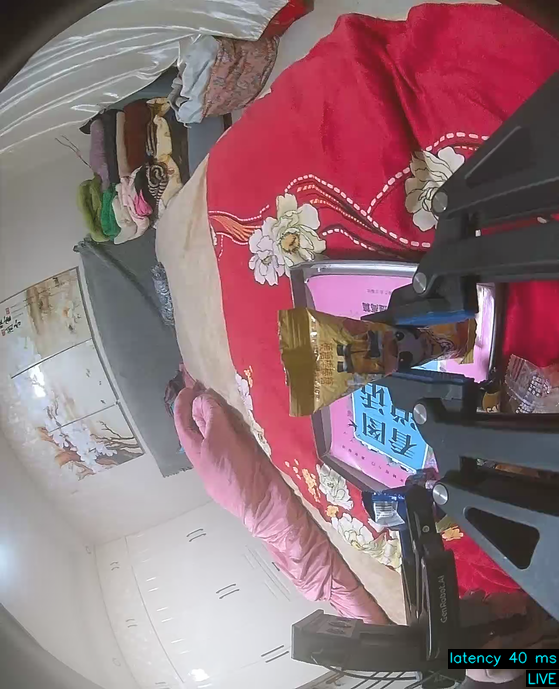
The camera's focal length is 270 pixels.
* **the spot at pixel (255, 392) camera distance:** 62.2 cm
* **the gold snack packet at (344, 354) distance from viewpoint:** 8.7 cm
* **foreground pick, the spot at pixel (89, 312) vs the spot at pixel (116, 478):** The spot at pixel (89, 312)
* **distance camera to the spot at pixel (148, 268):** 161.8 cm
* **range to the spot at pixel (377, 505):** 18.1 cm
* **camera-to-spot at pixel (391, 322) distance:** 9.4 cm
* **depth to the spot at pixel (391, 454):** 30.5 cm
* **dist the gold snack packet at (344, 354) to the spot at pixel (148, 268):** 197.8 cm
